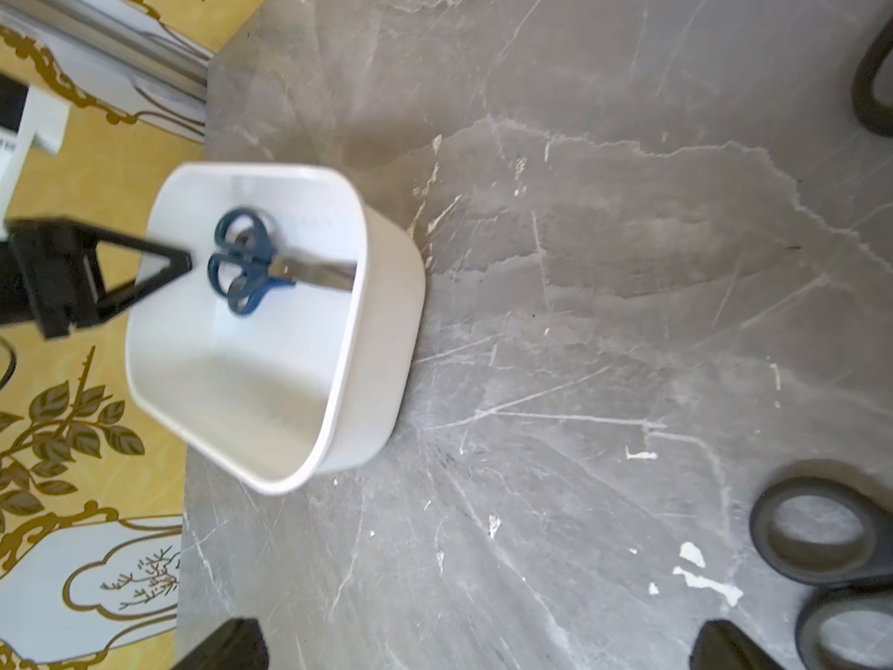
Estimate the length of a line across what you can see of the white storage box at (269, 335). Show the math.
Physical size ≈ 16.6 cm
Edge pixels: (239, 477), (307, 166)
Size in the image = √((307 - 239)² + (477 - 166)²) = 318 px
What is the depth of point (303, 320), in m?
0.344
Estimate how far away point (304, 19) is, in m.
0.405
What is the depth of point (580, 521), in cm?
21.0
